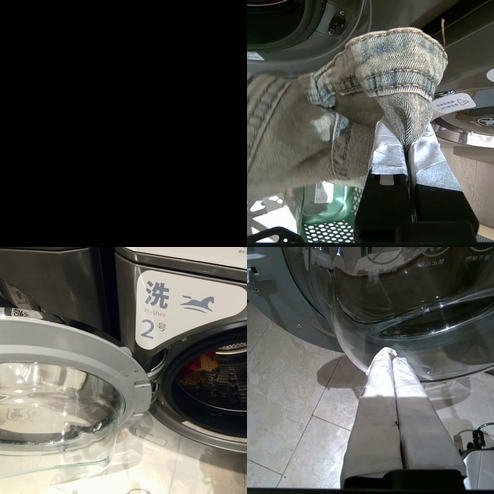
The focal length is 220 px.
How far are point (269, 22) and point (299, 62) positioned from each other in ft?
0.296

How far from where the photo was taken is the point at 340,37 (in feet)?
1.217

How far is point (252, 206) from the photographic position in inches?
29.72

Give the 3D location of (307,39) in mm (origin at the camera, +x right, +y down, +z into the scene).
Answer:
(-104, -141, 379)

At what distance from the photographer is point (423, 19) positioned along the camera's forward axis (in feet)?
0.883

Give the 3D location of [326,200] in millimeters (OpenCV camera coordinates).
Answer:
(-171, 305, 887)

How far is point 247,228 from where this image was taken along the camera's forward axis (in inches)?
28.99

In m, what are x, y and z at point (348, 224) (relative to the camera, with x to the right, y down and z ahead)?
(-0.086, 0.397, 0.879)

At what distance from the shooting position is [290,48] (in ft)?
1.347

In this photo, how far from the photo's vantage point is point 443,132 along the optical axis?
723 mm

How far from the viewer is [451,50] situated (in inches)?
10.78

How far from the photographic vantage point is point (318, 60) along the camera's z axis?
43.2 cm

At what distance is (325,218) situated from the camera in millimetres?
880
